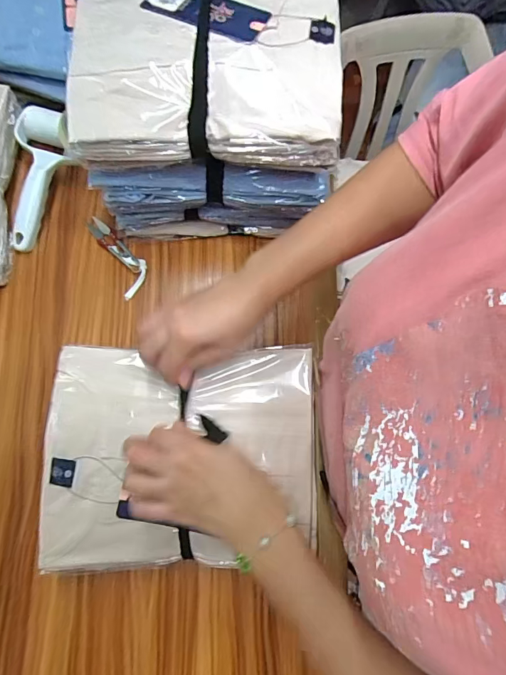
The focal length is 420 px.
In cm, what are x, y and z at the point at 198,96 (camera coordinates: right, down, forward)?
(-5.1, -22.3, 39.7)

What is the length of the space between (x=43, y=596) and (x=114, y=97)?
0.506m

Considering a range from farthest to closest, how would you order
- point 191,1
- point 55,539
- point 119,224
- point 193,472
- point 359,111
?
point 359,111, point 119,224, point 191,1, point 55,539, point 193,472

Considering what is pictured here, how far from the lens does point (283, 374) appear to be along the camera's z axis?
0.411 metres

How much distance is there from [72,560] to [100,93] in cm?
43.1

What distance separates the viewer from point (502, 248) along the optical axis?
18.9 cm

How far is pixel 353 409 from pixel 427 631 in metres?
0.114

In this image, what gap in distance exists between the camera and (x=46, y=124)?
0.549 m

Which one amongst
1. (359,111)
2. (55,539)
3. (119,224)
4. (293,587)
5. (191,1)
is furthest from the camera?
(359,111)

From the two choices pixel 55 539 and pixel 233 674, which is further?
pixel 233 674

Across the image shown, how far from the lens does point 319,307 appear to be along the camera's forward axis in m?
0.540

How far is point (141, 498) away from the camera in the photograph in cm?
32.7

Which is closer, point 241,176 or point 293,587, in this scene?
point 293,587

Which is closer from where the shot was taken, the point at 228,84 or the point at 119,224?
the point at 228,84

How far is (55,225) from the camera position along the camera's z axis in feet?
1.808

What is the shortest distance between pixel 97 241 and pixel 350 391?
420 mm

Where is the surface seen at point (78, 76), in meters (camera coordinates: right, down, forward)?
(-0.158, -0.236, 0.387)

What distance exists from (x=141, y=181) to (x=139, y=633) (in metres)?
0.481

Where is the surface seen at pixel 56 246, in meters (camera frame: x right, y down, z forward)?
(-0.256, -0.117, 0.544)

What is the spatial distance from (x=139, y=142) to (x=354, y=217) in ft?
0.700

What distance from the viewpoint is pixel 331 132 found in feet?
1.268

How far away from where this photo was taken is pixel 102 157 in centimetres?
41.1

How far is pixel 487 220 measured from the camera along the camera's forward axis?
200mm
